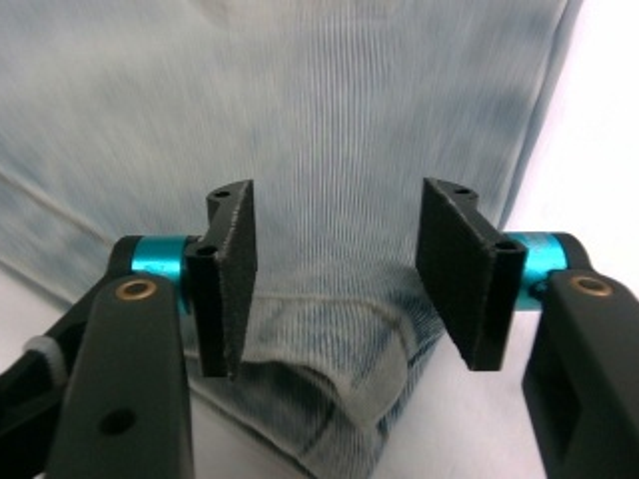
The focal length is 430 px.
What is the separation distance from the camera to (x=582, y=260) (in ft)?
0.273

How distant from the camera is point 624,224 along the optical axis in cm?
14.0

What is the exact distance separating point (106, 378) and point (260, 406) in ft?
0.180

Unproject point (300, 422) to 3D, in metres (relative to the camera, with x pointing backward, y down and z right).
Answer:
(-0.101, 0.043, -0.005)

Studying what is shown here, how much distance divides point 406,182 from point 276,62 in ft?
0.224

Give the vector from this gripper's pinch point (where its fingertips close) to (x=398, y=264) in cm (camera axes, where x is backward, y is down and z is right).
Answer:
(-1.0, -0.1, 1.8)

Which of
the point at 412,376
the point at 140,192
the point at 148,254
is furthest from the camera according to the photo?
the point at 140,192

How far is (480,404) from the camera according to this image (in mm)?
119

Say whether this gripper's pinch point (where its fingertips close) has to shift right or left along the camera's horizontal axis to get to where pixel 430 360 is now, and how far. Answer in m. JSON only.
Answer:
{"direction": "right", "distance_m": 0.024}

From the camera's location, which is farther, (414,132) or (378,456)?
(414,132)

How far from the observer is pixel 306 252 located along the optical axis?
0.127 meters

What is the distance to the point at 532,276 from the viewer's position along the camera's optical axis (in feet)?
0.275

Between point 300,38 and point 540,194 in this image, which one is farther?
point 300,38

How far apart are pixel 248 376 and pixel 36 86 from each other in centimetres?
14.3

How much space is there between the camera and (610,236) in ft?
0.452

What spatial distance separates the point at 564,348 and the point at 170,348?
0.193 ft

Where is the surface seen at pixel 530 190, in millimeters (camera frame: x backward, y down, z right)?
(-141, -16, 67)

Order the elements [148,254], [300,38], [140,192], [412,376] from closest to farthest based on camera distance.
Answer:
[148,254] → [412,376] → [140,192] → [300,38]

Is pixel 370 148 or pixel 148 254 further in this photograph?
pixel 370 148

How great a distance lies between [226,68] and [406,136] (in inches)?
2.79

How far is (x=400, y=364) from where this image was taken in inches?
4.20

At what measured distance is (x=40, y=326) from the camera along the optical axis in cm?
12.0

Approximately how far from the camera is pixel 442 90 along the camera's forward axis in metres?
0.150

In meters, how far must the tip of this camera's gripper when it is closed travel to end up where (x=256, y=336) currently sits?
0.027

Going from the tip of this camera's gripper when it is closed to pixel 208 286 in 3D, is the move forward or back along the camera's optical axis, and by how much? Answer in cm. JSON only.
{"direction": "back", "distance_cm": 3.5}

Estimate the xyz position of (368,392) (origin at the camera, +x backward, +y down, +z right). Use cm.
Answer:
(-10.1, 3.6, 1.1)

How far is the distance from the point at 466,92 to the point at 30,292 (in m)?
0.153
